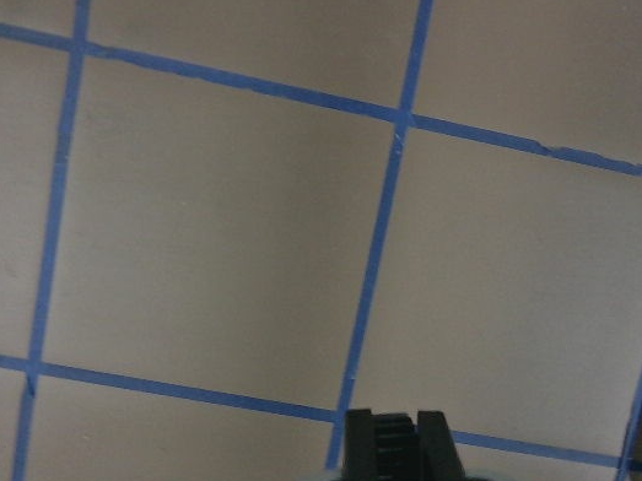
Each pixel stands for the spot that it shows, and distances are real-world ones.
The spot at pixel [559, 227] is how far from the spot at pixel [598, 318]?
~8.3 centimetres
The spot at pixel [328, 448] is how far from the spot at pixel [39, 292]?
~25.2 centimetres
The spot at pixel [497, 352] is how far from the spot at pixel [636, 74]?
~24.0 centimetres
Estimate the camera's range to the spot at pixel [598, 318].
~44.8 centimetres
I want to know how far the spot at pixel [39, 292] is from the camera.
~43.8 centimetres
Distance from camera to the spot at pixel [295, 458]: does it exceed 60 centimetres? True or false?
False
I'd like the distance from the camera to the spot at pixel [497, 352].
~45.1 centimetres
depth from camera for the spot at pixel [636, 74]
~42.1 centimetres
